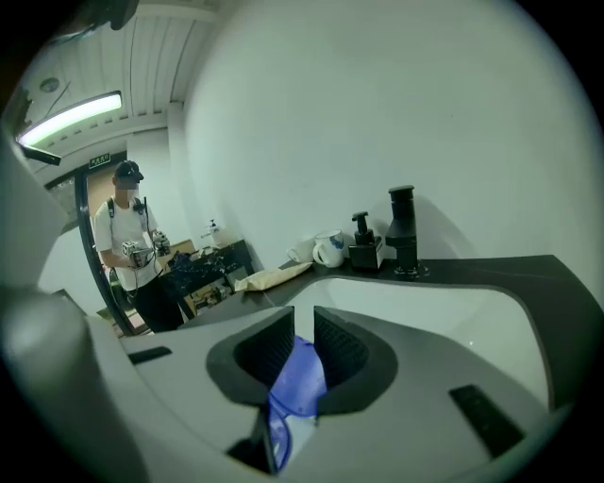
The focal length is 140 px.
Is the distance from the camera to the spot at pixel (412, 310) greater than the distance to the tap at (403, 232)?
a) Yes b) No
a
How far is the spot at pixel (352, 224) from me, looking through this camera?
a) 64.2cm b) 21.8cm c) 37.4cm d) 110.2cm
c
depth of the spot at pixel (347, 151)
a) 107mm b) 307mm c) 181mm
b
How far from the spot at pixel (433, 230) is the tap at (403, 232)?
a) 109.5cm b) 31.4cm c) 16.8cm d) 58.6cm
c
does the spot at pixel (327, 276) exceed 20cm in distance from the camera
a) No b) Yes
b
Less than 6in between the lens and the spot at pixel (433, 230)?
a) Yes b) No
b
